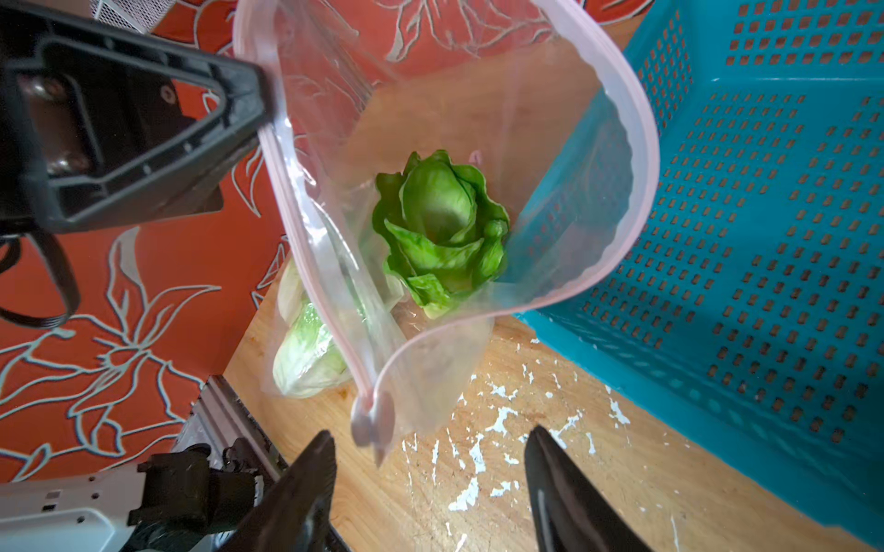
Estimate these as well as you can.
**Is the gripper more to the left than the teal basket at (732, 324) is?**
yes

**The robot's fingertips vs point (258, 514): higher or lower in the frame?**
higher

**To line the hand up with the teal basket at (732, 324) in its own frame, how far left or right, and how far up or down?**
right by 23.3 centimeters / down by 5.6 centimeters

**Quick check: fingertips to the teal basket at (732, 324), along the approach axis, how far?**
13.7 centimeters

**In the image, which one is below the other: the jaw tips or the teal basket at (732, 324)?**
the jaw tips

